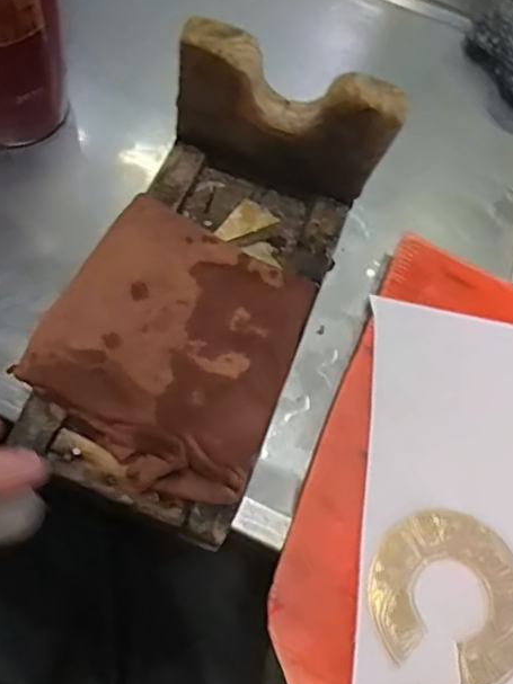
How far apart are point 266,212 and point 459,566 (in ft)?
0.728

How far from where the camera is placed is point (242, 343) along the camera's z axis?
353mm

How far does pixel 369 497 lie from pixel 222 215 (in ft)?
0.596

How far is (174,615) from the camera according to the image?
0.423 m

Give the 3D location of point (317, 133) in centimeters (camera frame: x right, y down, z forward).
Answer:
(3.2, -10.9, 34.1)

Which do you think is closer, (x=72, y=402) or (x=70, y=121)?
(x=72, y=402)

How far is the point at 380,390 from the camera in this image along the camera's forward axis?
1.323 ft

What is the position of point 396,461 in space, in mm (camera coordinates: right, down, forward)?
(77, 65, 394)

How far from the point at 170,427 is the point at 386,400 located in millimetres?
135

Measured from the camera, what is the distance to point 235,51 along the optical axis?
30.3cm

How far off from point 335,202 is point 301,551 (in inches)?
7.79

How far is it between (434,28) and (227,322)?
34.8 centimetres

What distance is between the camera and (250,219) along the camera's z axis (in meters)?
0.409

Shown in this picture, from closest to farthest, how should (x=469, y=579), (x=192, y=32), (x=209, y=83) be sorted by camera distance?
(x=192, y=32), (x=209, y=83), (x=469, y=579)

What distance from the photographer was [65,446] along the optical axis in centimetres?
32.7

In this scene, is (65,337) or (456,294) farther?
(456,294)

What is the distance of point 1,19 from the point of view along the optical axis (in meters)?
0.308

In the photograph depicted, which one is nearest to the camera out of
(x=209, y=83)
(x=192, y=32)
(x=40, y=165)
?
(x=192, y=32)

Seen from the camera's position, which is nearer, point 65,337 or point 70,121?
point 65,337

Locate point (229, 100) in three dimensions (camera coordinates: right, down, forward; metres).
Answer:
(-0.014, -0.129, 0.341)

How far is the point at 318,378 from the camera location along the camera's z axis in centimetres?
40.3

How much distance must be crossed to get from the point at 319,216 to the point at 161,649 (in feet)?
0.882
